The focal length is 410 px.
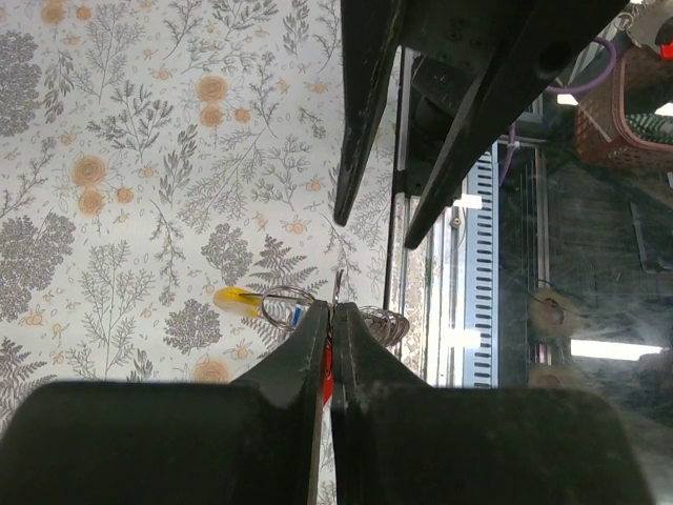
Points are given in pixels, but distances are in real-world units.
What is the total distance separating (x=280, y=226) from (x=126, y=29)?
34.9 cm

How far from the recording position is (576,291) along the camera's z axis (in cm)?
48.8

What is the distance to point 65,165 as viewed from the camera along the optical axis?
1.597ft

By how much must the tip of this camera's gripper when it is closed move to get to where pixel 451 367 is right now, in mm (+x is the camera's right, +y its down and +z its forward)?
(129, 104, 306)

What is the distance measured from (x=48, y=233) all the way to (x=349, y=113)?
0.475 m

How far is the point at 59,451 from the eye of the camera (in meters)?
0.030

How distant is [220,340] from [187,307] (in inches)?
2.06

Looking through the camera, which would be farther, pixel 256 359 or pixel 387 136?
pixel 387 136

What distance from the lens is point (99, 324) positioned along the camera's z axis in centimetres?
44.3

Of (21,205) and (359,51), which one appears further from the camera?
(21,205)

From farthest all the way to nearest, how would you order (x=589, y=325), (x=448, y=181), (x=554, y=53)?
(x=589, y=325) → (x=448, y=181) → (x=554, y=53)

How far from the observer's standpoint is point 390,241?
49.2 cm

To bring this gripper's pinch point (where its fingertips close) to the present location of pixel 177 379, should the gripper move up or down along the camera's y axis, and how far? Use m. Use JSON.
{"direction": "down", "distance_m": 0.111}

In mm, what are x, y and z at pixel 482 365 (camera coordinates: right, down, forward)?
(161, 121, 458)

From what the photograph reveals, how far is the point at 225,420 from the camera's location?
0.032 m

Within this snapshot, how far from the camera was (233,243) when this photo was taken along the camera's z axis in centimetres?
47.6

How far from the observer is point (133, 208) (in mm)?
479

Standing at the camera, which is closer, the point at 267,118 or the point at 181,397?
the point at 181,397

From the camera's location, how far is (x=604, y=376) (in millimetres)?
464

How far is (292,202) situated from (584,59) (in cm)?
46.7

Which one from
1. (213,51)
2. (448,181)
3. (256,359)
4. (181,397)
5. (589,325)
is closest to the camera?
(181,397)

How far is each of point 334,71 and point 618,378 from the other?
51.4cm

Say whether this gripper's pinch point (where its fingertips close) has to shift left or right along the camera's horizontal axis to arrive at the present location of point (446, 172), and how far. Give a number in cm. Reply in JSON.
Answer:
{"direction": "right", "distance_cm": 3.9}

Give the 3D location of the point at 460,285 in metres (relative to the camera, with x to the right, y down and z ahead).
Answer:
(0.142, 0.033, 0.480)

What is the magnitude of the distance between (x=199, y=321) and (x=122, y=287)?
0.313ft

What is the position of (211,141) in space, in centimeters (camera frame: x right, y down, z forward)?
(-15.8, -14.5, 50.7)

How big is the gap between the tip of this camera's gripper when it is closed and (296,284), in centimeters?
32.3
